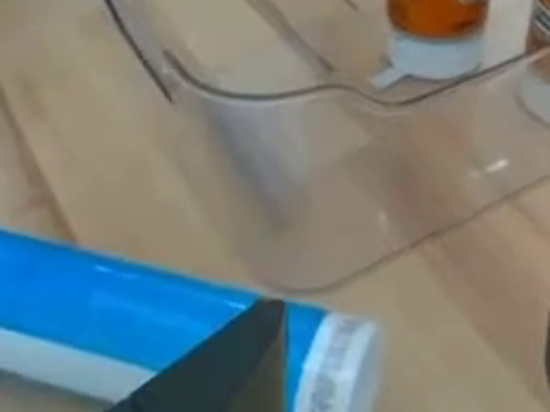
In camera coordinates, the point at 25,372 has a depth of 0.260 metres.
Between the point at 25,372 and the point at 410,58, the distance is 0.220 metres.
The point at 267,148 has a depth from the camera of 0.240 metres.
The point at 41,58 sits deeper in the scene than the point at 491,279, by 0.127 metres.
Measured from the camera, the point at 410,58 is 0.367 metres away.
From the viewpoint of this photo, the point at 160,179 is 0.350 metres away.
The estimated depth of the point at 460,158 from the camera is 0.290 metres.
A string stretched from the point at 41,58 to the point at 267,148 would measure 0.224 metres.
